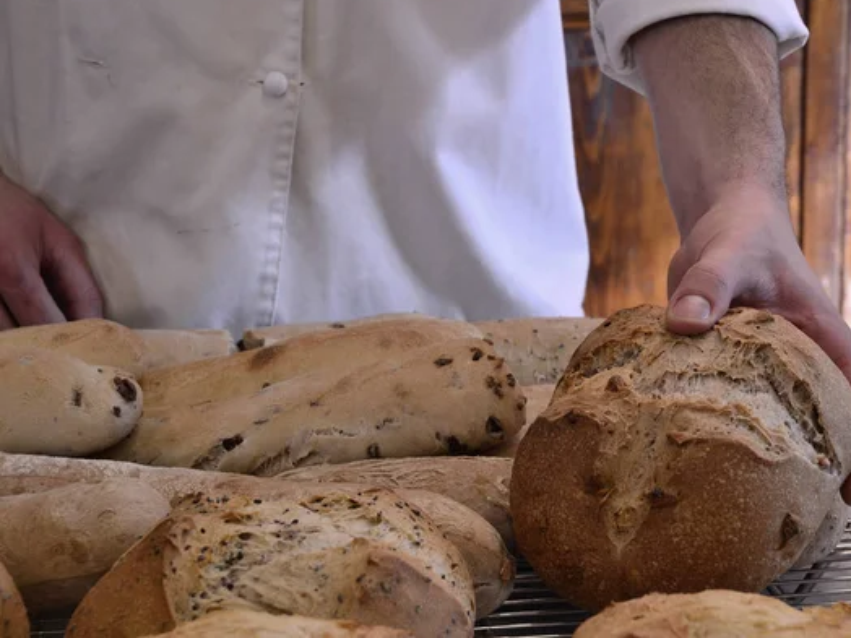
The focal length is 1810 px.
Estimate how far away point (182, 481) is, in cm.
101.8
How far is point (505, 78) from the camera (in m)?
1.45
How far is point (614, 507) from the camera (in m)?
0.94
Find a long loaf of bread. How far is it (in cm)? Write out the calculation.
Pixel: (345, 414)
Edges: (107, 453), (520, 392)
Apparent size = sqrt((520 - 107)^2 + (453 - 392)^2) = 417 px
Real size: about 25.0 cm
Distance = focal length * real size / apparent size = 1810 * 25.0 / 417 = 108.5 cm
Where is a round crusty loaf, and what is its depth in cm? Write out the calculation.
Pixel: (684, 458)
Edges: (515, 533), (846, 383)
Apparent size = sqrt((846 - 515)^2 + (533 - 383)^2) = 363 px
Real size: about 19.0 cm
Distance = focal length * real size / apparent size = 1810 * 19.0 / 363 = 94.7 cm
